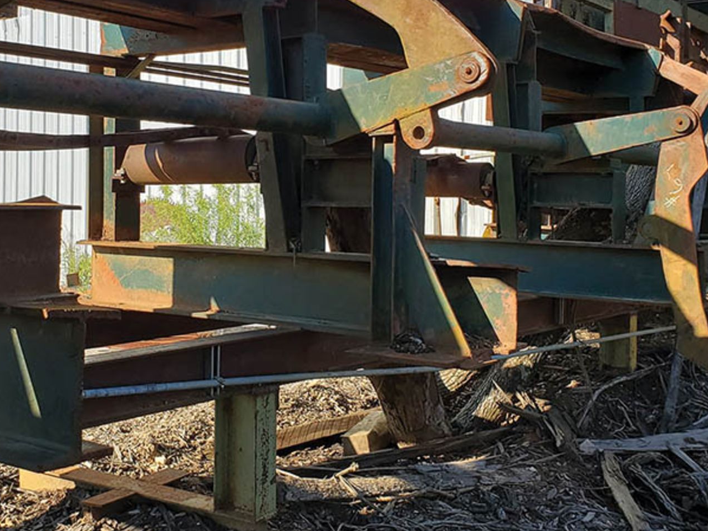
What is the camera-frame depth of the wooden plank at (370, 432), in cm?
570.7
